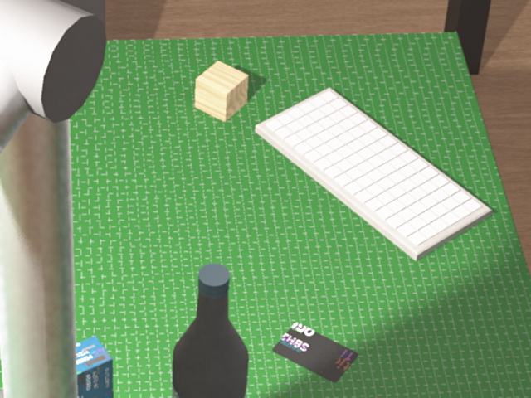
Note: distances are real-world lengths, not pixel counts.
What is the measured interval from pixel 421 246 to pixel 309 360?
0.226 meters

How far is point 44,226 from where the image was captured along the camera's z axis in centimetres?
139.0

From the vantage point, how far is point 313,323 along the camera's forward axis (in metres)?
1.996

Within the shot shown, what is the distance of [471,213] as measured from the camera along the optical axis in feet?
6.977

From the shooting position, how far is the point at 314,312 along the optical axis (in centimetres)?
201.0

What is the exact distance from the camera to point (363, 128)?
2.231m

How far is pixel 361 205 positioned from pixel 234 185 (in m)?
0.164

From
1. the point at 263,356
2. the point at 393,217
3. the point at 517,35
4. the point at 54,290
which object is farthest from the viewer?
the point at 517,35

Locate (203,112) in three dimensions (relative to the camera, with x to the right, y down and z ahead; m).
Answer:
(-0.082, -0.114, 2.265)

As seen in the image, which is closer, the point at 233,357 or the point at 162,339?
the point at 233,357

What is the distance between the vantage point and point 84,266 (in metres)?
2.046

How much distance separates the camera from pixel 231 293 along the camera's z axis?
2.026 metres

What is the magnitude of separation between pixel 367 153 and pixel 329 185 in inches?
2.96

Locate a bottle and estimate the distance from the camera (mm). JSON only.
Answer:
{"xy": [211, 345], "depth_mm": 1662}

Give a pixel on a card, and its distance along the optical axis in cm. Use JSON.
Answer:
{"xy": [315, 352], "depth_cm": 196.2}

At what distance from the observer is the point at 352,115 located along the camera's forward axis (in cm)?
225.2

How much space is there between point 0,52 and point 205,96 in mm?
989

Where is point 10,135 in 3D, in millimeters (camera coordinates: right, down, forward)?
(-190, -47, 1278)

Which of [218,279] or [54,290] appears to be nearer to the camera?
[54,290]
